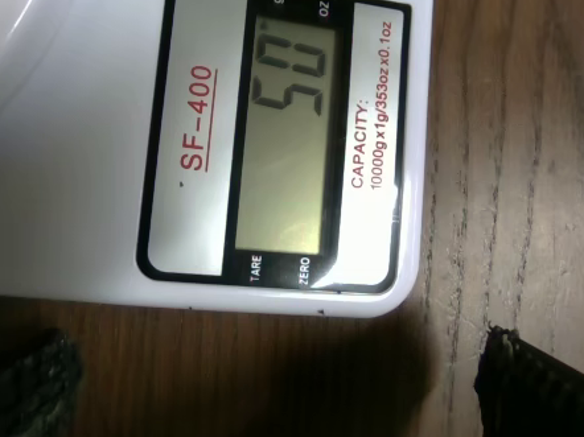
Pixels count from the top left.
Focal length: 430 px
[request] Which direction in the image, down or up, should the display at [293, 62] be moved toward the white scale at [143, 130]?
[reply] Down
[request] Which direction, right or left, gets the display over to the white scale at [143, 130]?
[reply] Left
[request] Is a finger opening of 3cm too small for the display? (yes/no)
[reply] No
